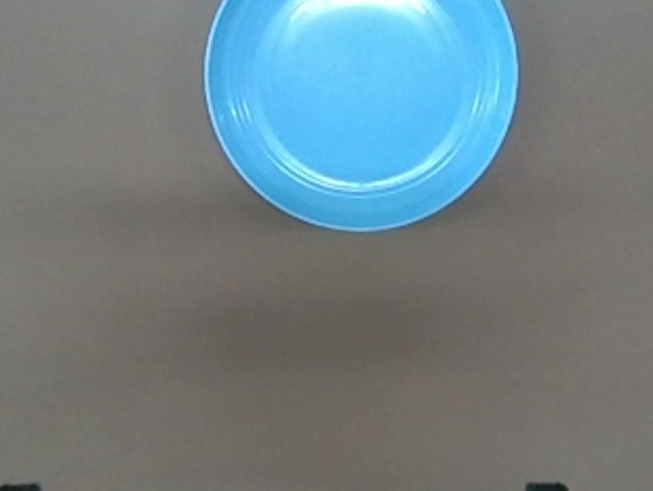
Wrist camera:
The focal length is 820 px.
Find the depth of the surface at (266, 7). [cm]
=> 51.1 cm, roughly.
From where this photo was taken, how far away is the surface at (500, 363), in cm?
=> Roughly 58.4 cm from the viewpoint.
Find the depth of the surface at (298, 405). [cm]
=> I'd say 59.2 cm.
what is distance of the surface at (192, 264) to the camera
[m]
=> It's 0.565 m away.
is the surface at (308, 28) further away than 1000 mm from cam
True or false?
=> false
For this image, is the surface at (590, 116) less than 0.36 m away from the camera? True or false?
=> false
